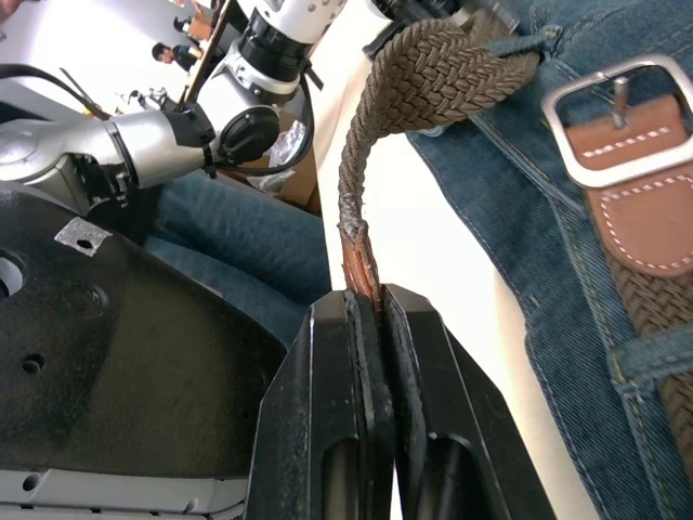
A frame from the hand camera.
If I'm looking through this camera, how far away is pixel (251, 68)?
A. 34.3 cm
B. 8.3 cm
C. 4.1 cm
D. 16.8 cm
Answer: A.
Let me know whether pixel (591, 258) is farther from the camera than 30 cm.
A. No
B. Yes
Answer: A.
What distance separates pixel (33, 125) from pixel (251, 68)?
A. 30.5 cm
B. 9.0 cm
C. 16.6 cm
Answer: C.
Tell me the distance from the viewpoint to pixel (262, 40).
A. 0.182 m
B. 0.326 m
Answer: B.
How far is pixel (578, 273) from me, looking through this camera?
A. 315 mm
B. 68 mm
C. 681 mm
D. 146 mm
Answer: D.
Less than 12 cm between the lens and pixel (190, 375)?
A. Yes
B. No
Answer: B.
